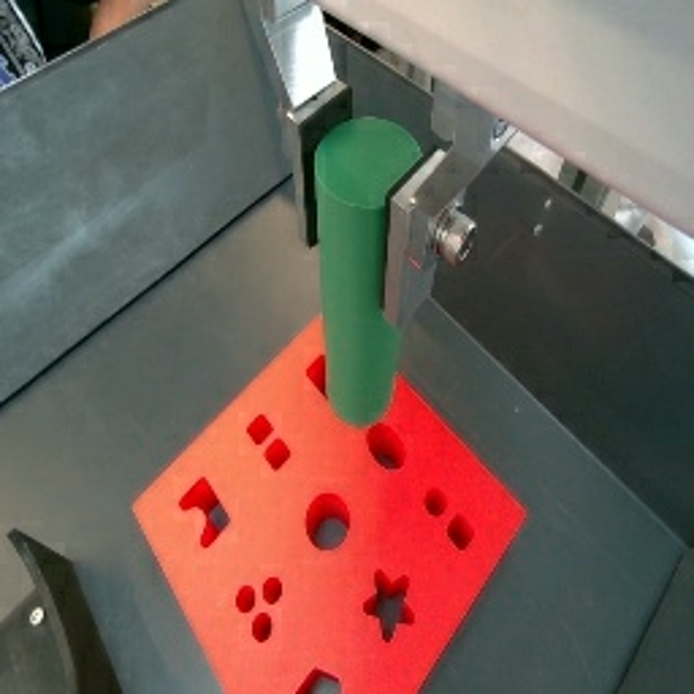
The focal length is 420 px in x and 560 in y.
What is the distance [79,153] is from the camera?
18.77 inches

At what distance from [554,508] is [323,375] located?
231 millimetres

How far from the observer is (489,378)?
439 mm

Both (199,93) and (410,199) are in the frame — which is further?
(199,93)

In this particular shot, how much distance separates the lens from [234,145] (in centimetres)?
55.3

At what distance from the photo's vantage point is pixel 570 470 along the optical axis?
39.6cm

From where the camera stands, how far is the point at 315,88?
124 mm

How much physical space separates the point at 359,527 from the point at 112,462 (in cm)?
25.7

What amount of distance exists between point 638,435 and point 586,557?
0.090 metres

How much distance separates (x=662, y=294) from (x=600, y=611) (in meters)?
0.198

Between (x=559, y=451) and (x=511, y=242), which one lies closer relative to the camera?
(x=511, y=242)

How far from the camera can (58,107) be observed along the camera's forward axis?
0.466 meters

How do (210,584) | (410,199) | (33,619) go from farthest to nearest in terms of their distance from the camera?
(33,619) > (210,584) > (410,199)

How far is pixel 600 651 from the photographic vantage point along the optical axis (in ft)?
1.091

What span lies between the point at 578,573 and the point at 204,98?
564 mm

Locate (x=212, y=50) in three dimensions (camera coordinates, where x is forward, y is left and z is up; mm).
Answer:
(537, 162, 285)

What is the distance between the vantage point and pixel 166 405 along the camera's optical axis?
44.4cm

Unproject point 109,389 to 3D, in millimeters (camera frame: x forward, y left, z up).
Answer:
(455, 248, -34)

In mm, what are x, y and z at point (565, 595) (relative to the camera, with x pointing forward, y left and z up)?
(351, -189, -156)

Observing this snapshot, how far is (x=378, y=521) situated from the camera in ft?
1.098

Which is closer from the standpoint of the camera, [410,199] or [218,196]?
[410,199]

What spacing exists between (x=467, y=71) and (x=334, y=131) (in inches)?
2.34

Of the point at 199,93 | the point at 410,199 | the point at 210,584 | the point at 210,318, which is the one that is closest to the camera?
the point at 410,199
